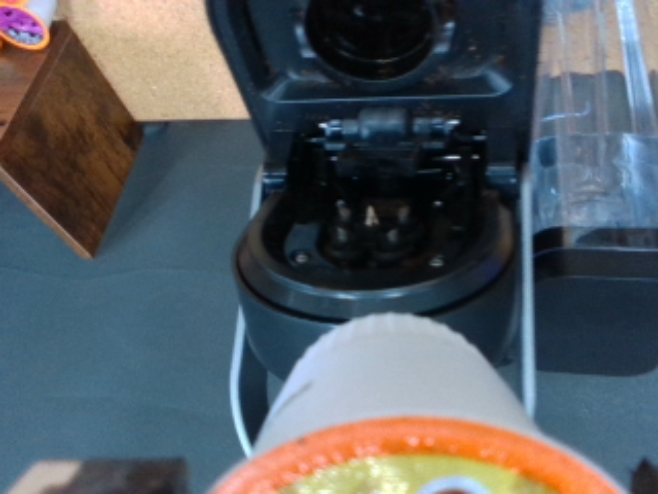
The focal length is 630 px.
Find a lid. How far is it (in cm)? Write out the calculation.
Location: (311, 62)
Edge pixels: (237, 78), (533, 78)
Size in the image = 533 - 237 = 296 px
Real size ~ 11.6 cm
Depth = focal length * real size / size in the image = 630 * 11.6 / 296 = 24.7 cm
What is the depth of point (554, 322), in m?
0.328
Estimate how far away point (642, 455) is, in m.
0.449
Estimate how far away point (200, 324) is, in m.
0.559
